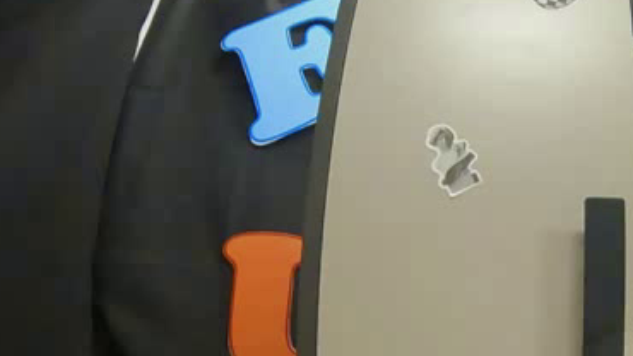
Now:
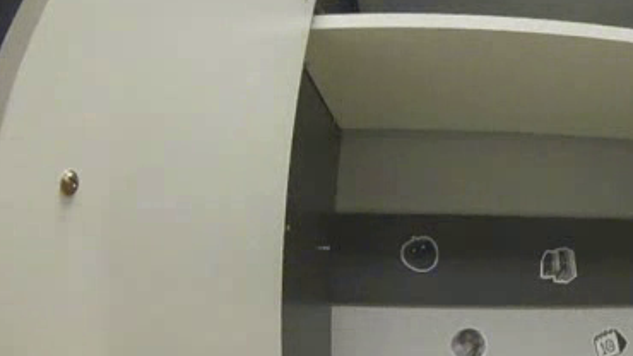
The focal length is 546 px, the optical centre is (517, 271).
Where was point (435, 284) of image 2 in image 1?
hidden
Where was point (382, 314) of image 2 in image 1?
hidden
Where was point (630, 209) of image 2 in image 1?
out of view
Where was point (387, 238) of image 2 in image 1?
hidden
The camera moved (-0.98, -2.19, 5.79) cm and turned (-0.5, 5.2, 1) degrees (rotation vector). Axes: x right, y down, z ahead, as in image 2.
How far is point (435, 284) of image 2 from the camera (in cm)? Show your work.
Match in image 1: hidden, so can't triangulate
Depth by eye ~ 63.2 cm
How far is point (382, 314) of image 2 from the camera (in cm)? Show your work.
Match in image 1: hidden, so can't triangulate
Depth by eye ~ 62.5 cm
